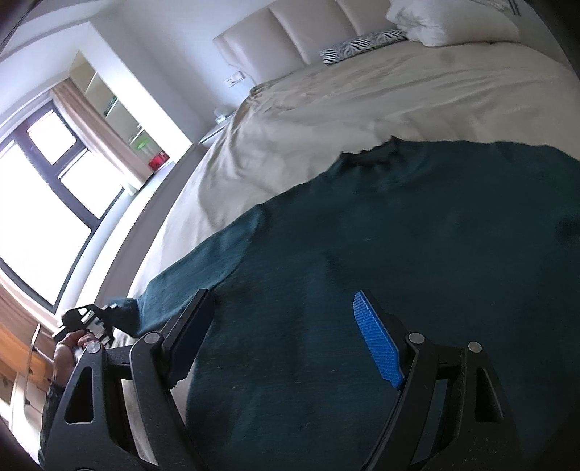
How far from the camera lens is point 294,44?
116.3cm

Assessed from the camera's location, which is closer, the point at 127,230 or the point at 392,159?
the point at 392,159

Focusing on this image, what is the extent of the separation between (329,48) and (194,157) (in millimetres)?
1395

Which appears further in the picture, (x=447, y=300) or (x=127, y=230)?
(x=127, y=230)

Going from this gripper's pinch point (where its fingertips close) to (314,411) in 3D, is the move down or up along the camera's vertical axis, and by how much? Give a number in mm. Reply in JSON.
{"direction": "down", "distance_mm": 135}

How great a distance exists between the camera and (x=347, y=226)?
11.29 inches

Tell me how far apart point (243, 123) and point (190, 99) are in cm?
139.0

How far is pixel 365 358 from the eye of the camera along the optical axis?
177 mm

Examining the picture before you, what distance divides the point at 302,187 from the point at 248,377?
31.0cm

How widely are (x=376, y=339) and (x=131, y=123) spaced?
2.664m

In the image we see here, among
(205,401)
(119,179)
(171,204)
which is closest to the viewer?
(205,401)

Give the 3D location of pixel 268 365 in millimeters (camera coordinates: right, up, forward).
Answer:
(-16, -147, 220)

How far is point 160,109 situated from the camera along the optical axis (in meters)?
1.561

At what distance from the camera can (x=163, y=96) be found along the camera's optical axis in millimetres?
1579

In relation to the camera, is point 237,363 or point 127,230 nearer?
point 237,363

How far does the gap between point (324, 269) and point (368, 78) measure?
73.5 centimetres

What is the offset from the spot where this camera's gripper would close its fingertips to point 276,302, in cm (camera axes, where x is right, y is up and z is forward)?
(-0.9, -4.8, 14.0)

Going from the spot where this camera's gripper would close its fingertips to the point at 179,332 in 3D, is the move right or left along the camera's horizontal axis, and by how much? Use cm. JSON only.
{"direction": "left", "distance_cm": 4.2}

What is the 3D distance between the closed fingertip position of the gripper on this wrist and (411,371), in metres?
0.086

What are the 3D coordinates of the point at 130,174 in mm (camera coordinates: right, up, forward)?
(-1640, 635, 1947)

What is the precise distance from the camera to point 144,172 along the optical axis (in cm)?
207.2

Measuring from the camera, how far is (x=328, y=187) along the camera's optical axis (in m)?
0.352

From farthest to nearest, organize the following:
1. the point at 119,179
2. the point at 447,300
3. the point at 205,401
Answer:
1. the point at 119,179
2. the point at 205,401
3. the point at 447,300

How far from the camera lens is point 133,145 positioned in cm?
195.4

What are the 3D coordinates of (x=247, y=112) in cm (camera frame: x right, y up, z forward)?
(-19.6, 67.3, 110.8)

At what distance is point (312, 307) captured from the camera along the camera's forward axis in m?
0.241

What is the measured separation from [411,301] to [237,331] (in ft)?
0.688
